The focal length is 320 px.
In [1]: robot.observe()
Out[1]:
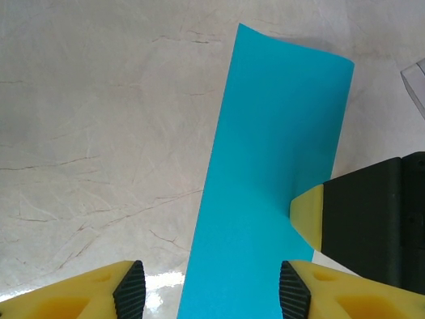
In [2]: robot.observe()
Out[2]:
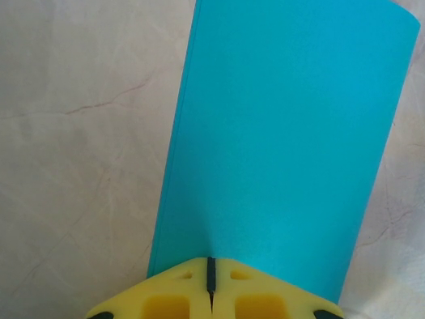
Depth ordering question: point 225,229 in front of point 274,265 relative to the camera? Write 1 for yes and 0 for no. 1
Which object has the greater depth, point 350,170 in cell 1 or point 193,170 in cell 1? point 350,170 in cell 1
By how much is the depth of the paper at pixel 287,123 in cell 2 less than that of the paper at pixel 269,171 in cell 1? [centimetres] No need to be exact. 11 cm
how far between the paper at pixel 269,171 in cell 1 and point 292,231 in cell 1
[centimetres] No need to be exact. 5 cm
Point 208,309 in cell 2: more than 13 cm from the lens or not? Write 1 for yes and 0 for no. 0
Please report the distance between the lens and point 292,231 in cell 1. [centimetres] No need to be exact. 22 cm
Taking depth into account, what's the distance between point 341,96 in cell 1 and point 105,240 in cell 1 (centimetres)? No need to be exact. 19 cm
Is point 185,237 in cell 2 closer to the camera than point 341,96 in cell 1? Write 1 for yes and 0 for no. 1
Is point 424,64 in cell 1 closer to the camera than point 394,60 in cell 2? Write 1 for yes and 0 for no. 0
